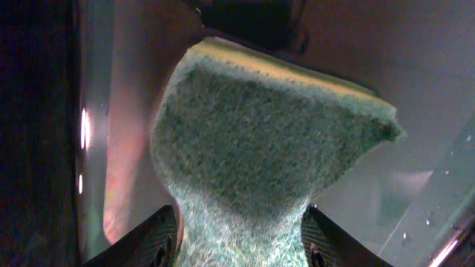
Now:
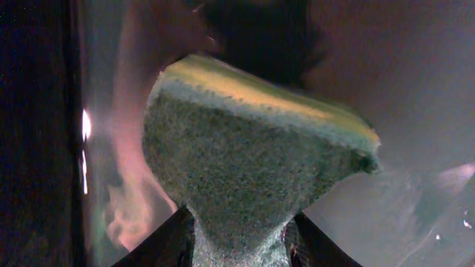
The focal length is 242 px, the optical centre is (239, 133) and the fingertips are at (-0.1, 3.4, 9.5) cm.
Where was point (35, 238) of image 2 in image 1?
[36, 238]
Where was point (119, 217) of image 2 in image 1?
[113, 219]
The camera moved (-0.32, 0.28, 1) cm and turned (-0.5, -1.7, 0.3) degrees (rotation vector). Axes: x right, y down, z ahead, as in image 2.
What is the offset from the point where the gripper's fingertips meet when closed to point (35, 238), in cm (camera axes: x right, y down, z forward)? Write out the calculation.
Match in image 1: (36, 238)
Lens distortion: small
Corrected for the turn = (36, 238) rotated by (0.5, 1.7, -0.3) degrees = (49, 234)
Parallax in x = 49 - 35 = 14 px
Pixels from centre = 49 - 239 = -190 px
Depth = (focal length * move right - pixels from centre * move ahead) / parallax = (242 * (-0.32) - (-190) * 1) / 14 = (-77.44 - (-190)) / 14 = 112.56 / 14 = 8.0 cm
Right of the camera = (x - centre x) * depth / focal length = (35 - 239) * 8.0 / 242 = -6.7 cm
Down from the camera = (y - centre y) * depth / focal length = (238 - 133) * 8.0 / 242 = 3.5 cm
Offset = (right, down, depth) - fingertips = (-6.7, 3.5, 8.0) - (-0.1, 3.4, 9.5) = (-6.6, 0.1, -1.5) cm
Would closing now pinch that exact spot? no
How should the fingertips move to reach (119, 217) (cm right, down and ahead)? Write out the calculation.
Match in image 1: (113, 219)
Lens distortion: small
Corrected for the turn = (113, 219) rotated by (0.5, 1.7, -0.3) degrees = (123, 216)
Parallax in x = 123 - 119 = 4 px, too small to triangulate
Depth ≈ 10.8 cm
Right of the camera = (x - centre x) * depth / focal length = (119 - 239) * 10.8 / 242 = -5.4 cm
Down from the camera = (y - centre y) * depth / focal length = (217 - 133) * 10.8 / 242 = 3.7 cm
Offset = (right, down, depth) - fingertips = (-5.4, 3.7, 10.8) - (-0.1, 3.4, 9.5) = (-5.3, 0.3, 1.3) cm
Would closing now pinch that exact spot? no
